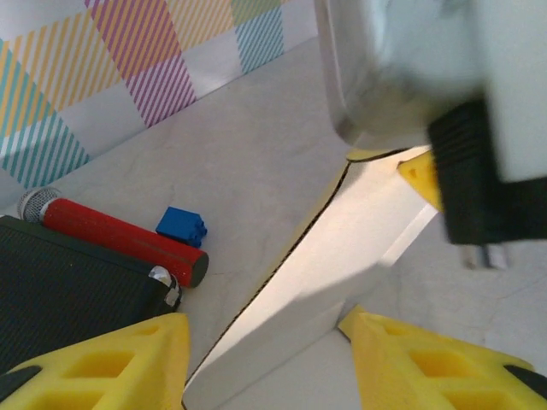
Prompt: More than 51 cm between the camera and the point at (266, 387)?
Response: Nope

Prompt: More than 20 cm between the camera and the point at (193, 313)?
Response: Yep

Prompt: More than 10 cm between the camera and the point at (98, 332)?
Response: Yep

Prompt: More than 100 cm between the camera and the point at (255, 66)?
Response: Nope

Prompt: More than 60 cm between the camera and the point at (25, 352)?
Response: Nope

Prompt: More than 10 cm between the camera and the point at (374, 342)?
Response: Nope

